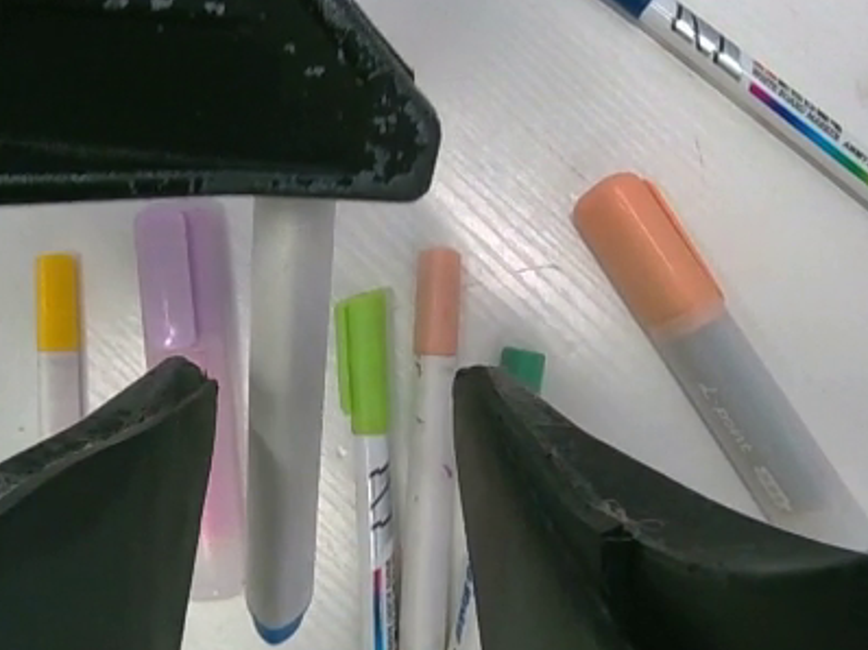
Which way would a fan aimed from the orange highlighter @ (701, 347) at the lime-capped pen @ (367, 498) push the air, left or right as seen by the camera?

left

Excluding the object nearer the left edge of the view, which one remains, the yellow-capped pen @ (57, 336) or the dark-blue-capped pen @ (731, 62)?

the dark-blue-capped pen

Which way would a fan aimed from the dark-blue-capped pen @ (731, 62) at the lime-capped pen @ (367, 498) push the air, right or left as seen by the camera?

left

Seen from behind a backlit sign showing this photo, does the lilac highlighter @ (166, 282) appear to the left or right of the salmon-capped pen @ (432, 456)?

right

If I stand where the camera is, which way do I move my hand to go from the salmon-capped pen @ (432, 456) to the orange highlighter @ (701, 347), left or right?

right

